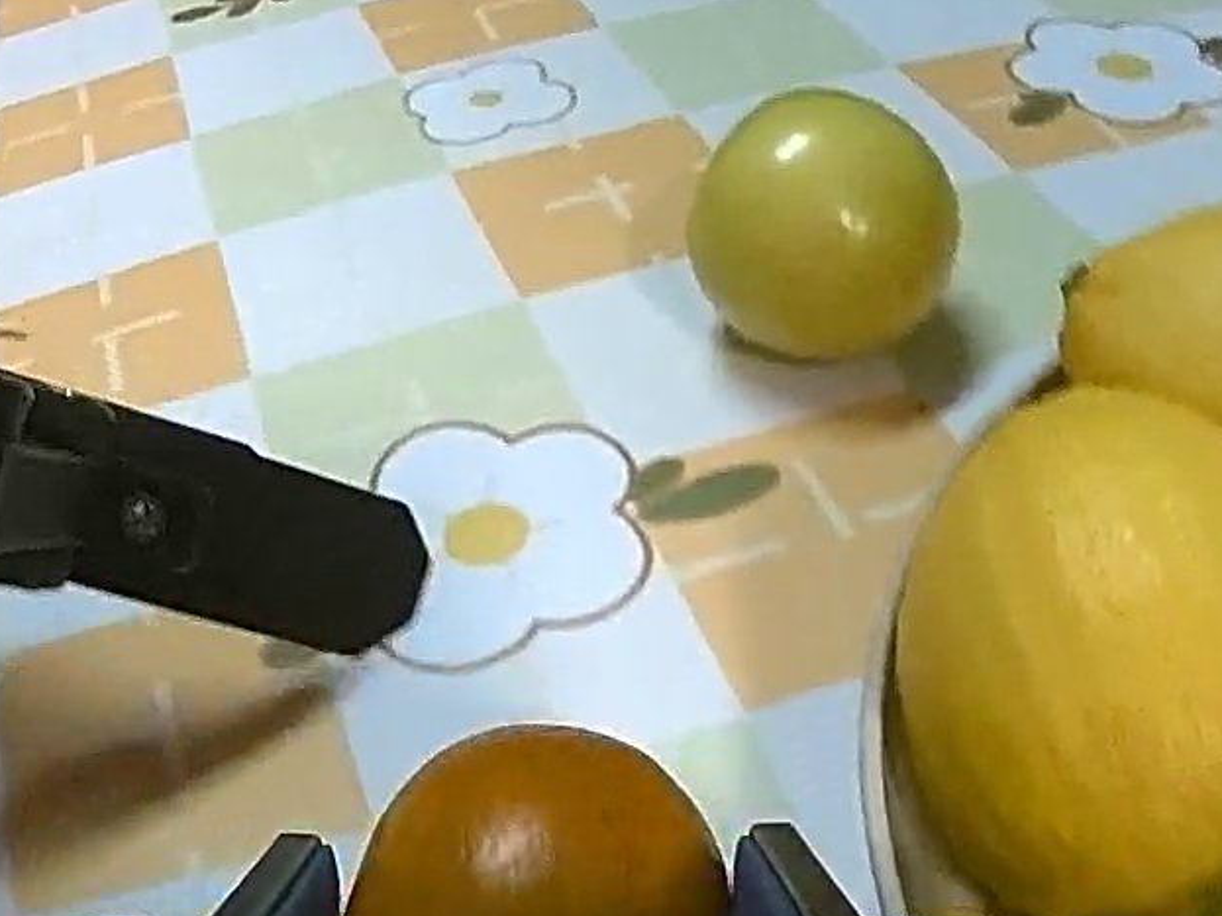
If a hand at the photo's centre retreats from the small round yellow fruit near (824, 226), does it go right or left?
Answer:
left
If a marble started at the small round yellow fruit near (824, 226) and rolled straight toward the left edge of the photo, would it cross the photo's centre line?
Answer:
yes
